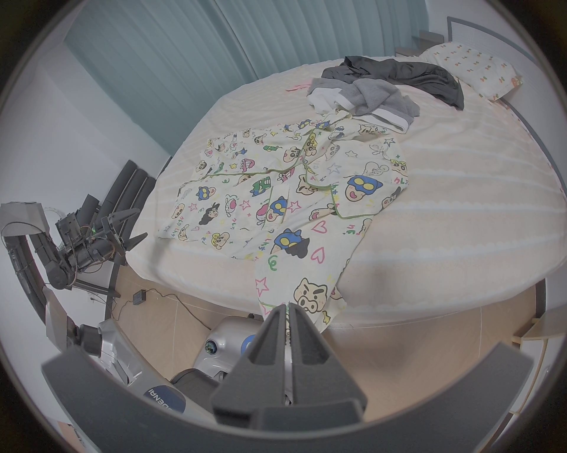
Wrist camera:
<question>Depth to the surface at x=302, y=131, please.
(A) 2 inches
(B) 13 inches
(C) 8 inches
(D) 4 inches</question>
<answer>(B)</answer>
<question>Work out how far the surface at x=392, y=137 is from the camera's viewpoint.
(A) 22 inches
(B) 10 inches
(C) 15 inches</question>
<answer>(B)</answer>
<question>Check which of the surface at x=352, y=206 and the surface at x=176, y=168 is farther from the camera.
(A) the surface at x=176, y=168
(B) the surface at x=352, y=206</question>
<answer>(A)</answer>
